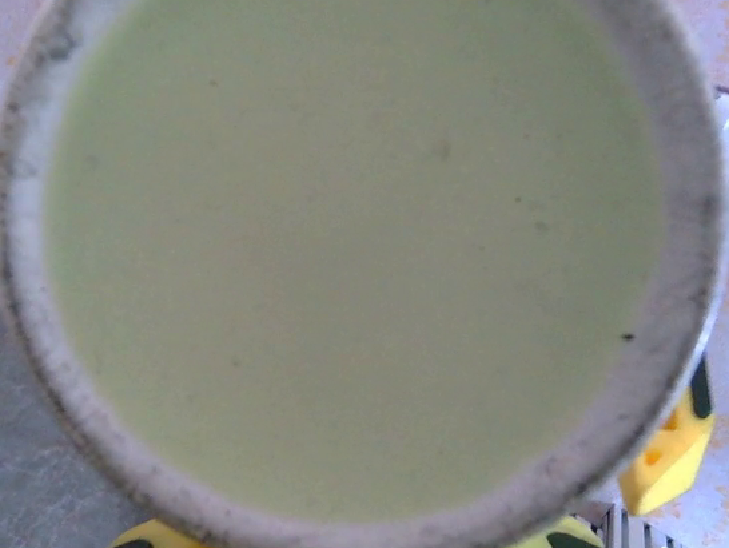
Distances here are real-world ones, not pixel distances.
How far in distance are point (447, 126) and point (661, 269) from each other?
2.5 cm

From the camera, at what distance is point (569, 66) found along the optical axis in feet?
0.172

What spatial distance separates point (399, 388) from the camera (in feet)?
0.173

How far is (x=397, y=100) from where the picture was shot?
0.054m

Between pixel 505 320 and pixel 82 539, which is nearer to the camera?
pixel 505 320

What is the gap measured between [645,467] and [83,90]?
18.3cm

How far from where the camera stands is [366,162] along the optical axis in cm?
5.5

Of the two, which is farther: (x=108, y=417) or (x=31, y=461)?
(x=31, y=461)

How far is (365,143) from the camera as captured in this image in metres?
0.055

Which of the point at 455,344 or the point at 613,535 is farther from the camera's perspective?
the point at 613,535

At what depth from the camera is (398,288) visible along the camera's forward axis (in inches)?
2.11

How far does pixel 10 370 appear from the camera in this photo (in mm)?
525

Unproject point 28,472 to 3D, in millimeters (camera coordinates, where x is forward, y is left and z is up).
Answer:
(435, 290, -171)

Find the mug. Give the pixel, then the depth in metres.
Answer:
(350, 253), 0.054 metres

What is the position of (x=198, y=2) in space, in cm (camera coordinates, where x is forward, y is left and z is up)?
(5.3, 1.7, 2.8)

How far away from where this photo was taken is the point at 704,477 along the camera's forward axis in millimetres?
668

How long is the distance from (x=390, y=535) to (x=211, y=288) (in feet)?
0.098

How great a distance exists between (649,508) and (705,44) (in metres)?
0.603
